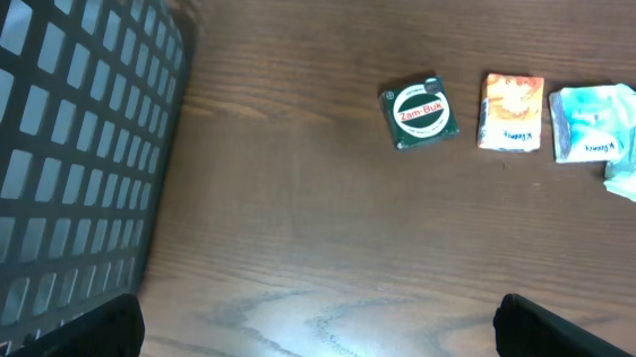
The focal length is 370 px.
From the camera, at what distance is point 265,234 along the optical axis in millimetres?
392

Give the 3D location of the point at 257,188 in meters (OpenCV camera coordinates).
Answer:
(-0.066, 0.011, 0.400)

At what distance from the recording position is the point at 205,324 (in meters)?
0.381

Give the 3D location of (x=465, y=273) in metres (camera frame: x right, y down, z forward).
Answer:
(0.151, 0.098, 0.374)

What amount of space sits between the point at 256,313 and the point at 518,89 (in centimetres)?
35.2

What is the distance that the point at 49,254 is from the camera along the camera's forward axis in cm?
22.6

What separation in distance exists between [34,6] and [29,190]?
9.7cm

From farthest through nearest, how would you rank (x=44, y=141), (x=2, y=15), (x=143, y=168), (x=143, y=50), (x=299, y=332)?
1. (x=299, y=332)
2. (x=143, y=168)
3. (x=143, y=50)
4. (x=44, y=141)
5. (x=2, y=15)

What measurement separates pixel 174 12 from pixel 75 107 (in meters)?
0.259

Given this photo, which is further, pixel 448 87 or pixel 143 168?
pixel 448 87

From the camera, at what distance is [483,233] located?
14.92 inches

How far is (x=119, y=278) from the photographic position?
33.3 centimetres

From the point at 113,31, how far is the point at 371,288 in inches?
12.54

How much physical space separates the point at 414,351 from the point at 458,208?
15.3 cm

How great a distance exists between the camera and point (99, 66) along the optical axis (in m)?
0.246

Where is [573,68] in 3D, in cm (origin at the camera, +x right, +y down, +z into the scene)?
(27.6, -11.9, 39.9)

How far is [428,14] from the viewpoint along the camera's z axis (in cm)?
41.7

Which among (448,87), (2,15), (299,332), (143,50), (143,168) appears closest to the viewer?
(2,15)

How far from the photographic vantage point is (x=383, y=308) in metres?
0.374

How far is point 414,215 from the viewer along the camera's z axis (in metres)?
0.386

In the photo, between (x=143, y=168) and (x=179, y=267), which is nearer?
(x=143, y=168)

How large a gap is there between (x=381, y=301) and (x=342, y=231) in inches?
3.23

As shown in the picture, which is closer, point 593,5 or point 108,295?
point 108,295
